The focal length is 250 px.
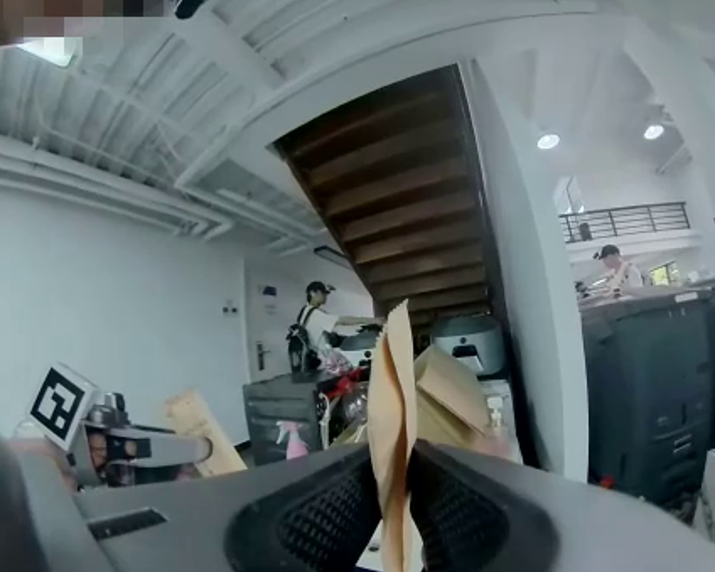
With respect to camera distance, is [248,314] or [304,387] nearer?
[304,387]

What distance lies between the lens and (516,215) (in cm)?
113.5

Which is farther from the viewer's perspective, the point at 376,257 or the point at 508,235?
the point at 376,257

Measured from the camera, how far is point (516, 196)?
3.412 ft

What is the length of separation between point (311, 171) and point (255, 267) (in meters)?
1.543

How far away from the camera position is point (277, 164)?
1931 mm

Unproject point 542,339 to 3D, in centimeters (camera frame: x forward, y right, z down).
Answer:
(96.0, 84.3, 24.0)

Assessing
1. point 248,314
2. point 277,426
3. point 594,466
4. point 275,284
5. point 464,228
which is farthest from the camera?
point 275,284

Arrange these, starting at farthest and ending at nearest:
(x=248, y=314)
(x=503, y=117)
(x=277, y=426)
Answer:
1. (x=248, y=314)
2. (x=277, y=426)
3. (x=503, y=117)

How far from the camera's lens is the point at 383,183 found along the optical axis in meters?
1.980

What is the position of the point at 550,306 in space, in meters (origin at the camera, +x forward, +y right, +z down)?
(0.763, 0.700, 0.063)

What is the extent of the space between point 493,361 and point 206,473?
1.716 m

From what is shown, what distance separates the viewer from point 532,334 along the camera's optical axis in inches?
46.64

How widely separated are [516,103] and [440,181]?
89.9 cm

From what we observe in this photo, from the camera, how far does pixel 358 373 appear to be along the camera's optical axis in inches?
46.91

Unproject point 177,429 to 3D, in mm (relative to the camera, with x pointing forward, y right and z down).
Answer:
(233, -204, 150)

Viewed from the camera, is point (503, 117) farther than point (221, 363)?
No

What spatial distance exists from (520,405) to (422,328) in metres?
1.375

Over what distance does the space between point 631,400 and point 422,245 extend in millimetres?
1899

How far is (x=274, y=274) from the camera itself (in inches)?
131.32

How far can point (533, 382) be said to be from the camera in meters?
1.236

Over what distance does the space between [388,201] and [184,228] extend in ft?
6.409

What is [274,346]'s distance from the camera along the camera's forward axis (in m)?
3.068
